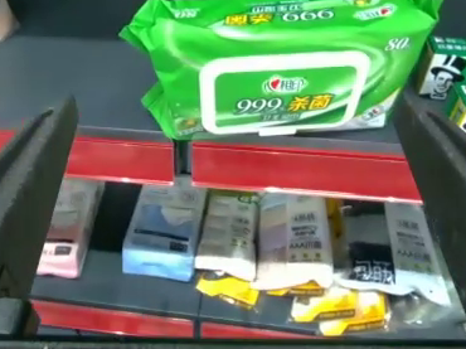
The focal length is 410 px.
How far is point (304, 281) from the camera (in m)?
0.66
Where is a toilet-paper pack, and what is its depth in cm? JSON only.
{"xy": [161, 236], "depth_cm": 71.0}
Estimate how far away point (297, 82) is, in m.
0.29
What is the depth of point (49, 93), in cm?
39.6
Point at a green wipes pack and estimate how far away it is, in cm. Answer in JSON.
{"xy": [282, 63], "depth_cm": 28.2}
